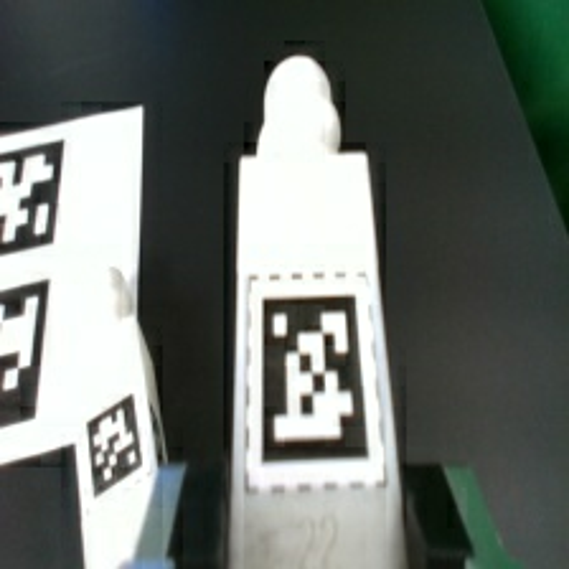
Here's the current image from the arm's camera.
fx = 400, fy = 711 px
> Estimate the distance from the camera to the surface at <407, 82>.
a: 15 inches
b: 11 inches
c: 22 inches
b
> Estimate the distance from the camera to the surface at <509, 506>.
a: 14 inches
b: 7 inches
b
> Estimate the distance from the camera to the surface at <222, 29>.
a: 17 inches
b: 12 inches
b
